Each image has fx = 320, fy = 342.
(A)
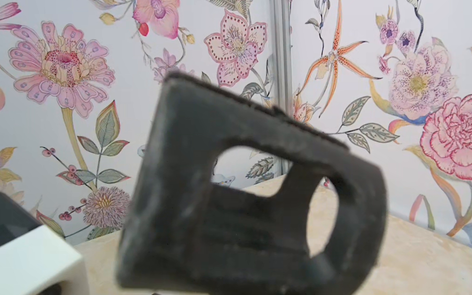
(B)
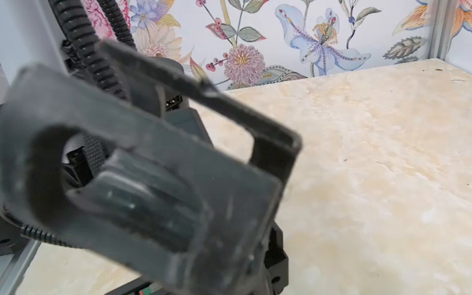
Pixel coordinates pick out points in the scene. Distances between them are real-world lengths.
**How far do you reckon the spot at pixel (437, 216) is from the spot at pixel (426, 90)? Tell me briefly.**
Roughly 0.322 m.

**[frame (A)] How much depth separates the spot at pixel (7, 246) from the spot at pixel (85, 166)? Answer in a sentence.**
That's about 0.537 m.

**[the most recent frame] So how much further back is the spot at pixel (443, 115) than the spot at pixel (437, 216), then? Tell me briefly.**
Just about 0.165 m.

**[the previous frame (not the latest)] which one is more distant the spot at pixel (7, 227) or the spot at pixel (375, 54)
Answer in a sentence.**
The spot at pixel (375, 54), it's more distant.

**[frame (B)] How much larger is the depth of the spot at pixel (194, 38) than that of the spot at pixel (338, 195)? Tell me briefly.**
Looks like 0.329 m.

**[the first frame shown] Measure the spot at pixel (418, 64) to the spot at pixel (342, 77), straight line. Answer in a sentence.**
I'd say 0.169 m.

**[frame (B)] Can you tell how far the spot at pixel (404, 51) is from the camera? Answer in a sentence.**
The spot at pixel (404, 51) sits about 0.705 m away.

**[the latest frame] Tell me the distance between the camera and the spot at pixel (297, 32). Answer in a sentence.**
The spot at pixel (297, 32) sits about 0.684 m away.

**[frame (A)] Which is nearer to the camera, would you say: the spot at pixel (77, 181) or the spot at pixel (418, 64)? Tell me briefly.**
The spot at pixel (418, 64).

